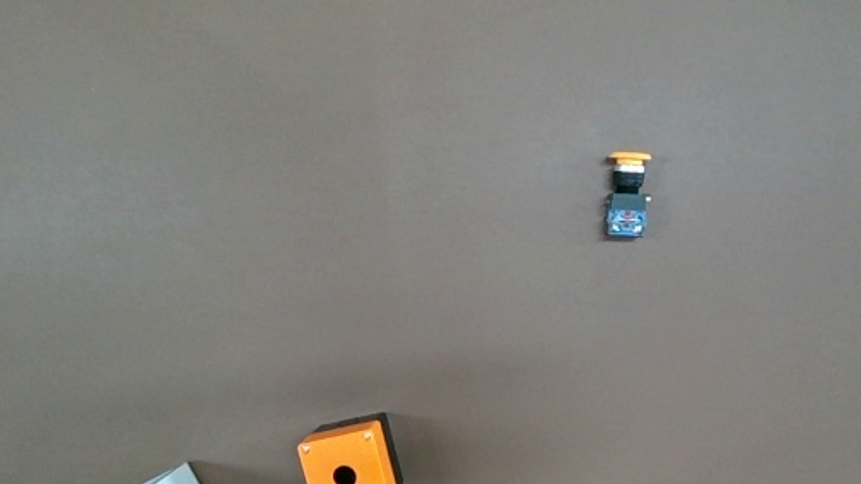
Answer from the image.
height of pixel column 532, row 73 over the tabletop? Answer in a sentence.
Pixel column 532, row 73 is 0.000 m above the tabletop.
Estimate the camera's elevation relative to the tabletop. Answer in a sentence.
The lens's height over the tabletop is 0.643 m.
